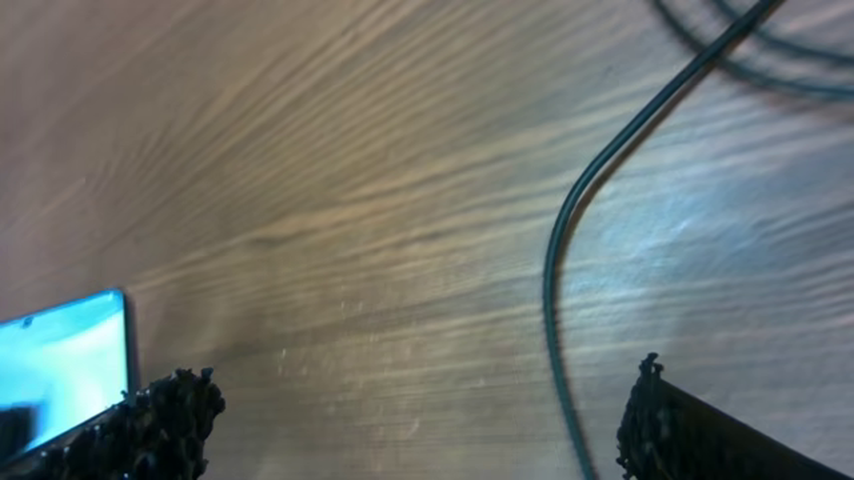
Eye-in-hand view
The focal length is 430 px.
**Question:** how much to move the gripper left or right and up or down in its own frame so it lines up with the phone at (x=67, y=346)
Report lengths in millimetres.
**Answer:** 299 mm left; 160 mm down

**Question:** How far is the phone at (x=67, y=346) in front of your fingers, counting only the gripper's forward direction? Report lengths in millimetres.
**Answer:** 214 mm

